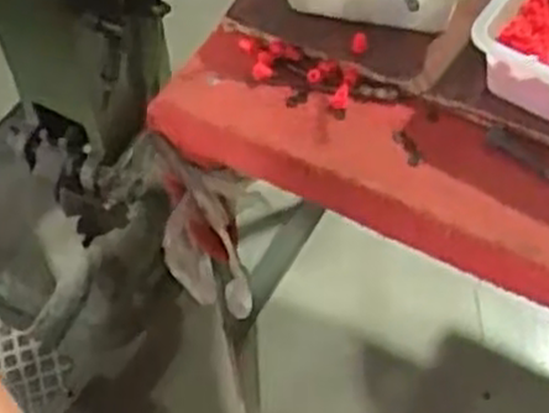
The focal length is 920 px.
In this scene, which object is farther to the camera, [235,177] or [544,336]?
[544,336]

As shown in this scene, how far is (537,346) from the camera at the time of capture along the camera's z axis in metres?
1.46

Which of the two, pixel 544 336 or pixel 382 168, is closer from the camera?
pixel 382 168

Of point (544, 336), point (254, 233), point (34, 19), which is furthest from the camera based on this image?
point (254, 233)

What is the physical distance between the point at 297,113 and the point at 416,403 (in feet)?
2.62

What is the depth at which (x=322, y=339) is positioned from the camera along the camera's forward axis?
1462 mm

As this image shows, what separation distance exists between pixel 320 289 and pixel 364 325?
3.52 inches

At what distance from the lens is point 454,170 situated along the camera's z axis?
2.447 feet

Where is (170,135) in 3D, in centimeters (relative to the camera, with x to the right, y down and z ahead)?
(-8.9, -6.1, 79.2)

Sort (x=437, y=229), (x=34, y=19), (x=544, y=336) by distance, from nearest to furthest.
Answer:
1. (x=437, y=229)
2. (x=34, y=19)
3. (x=544, y=336)

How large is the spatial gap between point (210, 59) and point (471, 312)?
0.82m

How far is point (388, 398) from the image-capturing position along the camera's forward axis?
1.43 metres

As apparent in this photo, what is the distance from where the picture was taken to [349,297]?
1.47 meters

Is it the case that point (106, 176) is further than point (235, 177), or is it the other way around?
point (106, 176)

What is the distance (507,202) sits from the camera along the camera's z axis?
2.415ft

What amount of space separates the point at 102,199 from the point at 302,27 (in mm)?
752

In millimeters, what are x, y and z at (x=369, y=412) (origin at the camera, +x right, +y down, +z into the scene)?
(147, 320, 1424)

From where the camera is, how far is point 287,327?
146.7 cm

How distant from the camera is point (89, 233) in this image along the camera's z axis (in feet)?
4.95

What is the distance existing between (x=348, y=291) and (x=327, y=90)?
0.74 metres

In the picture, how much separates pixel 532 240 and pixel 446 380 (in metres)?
0.81

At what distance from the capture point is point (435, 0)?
74.6 cm

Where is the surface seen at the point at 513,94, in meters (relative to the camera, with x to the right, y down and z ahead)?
(0.191, -0.089, 0.730)
